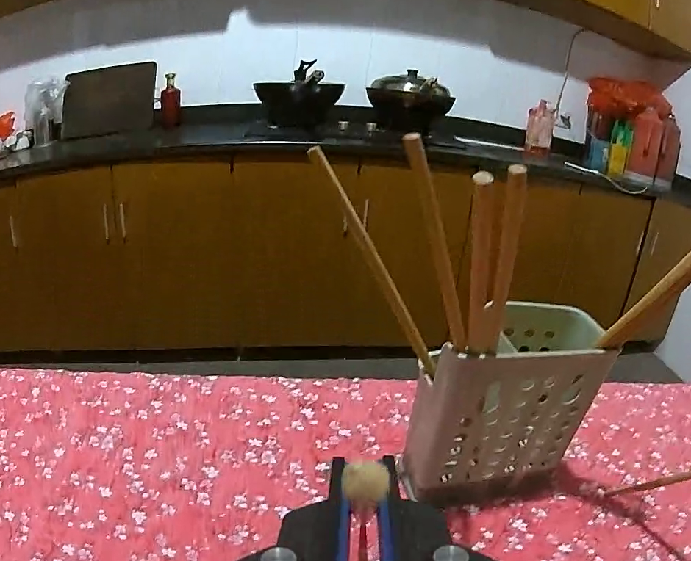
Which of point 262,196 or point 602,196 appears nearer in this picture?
point 262,196

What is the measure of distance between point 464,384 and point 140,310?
1.385 meters

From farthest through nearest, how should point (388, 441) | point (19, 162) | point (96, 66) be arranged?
point (96, 66)
point (19, 162)
point (388, 441)

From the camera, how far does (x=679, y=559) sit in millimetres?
235

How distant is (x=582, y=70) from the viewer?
1777 millimetres

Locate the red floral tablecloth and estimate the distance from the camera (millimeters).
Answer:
(108,470), 302 millimeters

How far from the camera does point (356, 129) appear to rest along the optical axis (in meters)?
1.500

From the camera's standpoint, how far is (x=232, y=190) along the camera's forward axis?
51.20 inches

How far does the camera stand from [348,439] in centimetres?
36.3

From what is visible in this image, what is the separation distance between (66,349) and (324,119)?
1.230 meters

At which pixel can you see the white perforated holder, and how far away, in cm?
[501,429], 27.6 cm

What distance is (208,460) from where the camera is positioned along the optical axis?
32.7cm

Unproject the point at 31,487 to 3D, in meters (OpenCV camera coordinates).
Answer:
(-0.256, 0.151, 0.270)

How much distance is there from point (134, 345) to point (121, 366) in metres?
0.096

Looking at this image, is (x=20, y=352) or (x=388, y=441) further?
(x=20, y=352)

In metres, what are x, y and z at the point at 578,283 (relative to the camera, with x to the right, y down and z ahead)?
(0.885, -0.016, 1.572)

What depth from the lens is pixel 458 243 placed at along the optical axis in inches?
57.43

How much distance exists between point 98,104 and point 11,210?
0.603 m

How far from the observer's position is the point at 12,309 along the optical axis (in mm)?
1322
